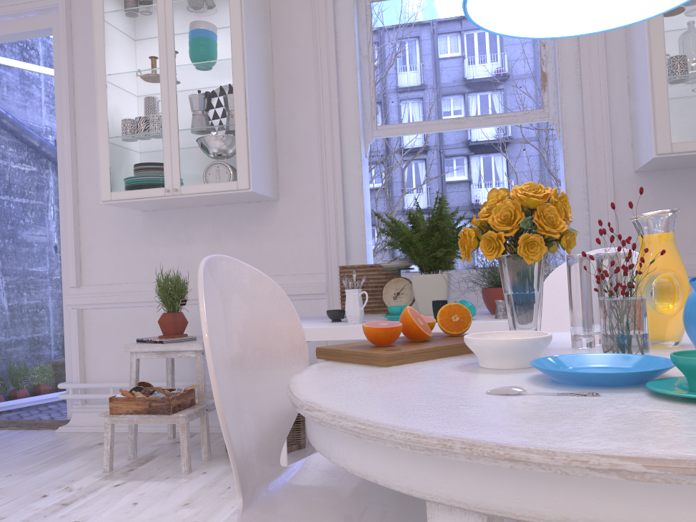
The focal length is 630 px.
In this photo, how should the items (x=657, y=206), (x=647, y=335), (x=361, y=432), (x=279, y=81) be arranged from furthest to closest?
(x=279, y=81), (x=657, y=206), (x=647, y=335), (x=361, y=432)

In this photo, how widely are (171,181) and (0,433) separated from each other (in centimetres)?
187

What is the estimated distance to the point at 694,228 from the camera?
297 cm

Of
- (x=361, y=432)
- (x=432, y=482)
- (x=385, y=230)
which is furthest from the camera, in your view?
(x=385, y=230)

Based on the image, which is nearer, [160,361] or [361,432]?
[361,432]

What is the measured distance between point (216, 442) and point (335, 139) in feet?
5.51

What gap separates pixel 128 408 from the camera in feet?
8.98

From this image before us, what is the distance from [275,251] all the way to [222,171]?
1.83 ft

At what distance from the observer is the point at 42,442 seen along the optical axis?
3407 millimetres

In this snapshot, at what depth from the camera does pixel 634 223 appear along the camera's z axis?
1224 millimetres

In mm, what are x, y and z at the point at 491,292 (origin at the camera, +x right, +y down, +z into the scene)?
(563, 124, 2471)

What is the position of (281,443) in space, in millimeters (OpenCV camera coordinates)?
(-124, 340, 1181)

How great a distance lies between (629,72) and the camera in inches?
119

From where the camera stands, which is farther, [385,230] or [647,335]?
[385,230]

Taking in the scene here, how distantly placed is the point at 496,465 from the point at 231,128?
8.91ft

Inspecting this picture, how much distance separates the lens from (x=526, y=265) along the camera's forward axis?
129 cm

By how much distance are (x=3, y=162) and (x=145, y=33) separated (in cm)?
186

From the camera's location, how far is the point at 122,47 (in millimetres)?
3216

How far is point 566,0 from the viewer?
168 centimetres

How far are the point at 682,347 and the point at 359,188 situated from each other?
2.32m

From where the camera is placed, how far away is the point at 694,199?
297 centimetres

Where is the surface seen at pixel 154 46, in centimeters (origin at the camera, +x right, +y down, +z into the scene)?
(-96, -107, 318)

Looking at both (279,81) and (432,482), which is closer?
(432,482)
